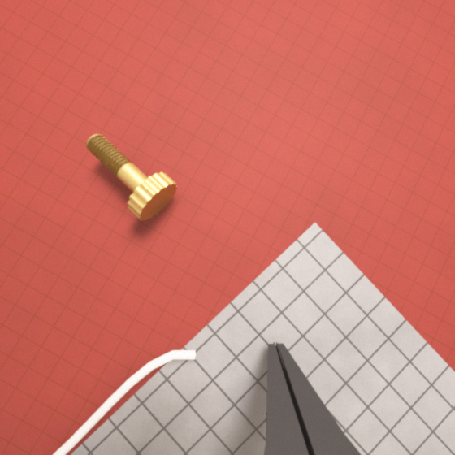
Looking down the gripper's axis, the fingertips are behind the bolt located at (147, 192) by 0.6 centimeters.
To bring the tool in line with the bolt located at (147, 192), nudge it left.
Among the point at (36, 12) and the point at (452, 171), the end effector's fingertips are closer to the point at (452, 171).
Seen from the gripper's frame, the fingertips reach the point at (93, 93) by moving 11.5 centimeters left, 15.2 centimeters up and 5.6 centimeters forward.
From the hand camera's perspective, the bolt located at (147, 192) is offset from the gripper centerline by 9.4 centimeters up.
